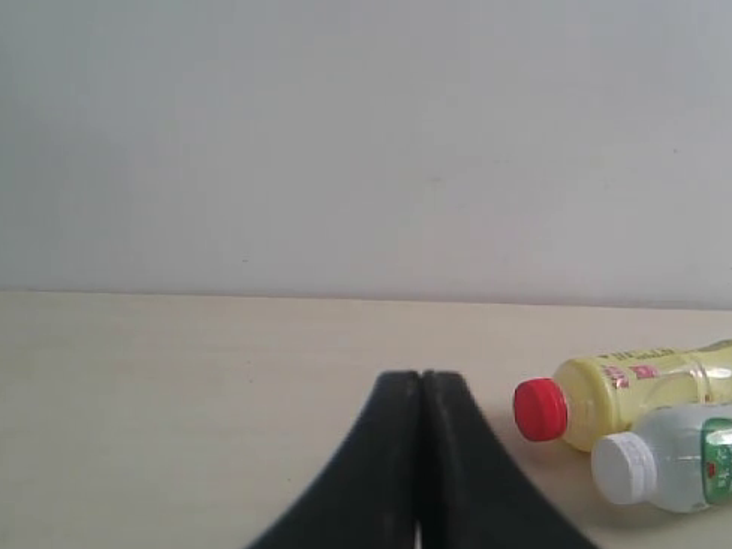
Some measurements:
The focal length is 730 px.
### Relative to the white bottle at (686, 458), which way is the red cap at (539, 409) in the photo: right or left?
Left

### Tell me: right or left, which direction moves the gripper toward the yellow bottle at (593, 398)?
Right

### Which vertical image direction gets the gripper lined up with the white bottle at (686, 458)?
Down

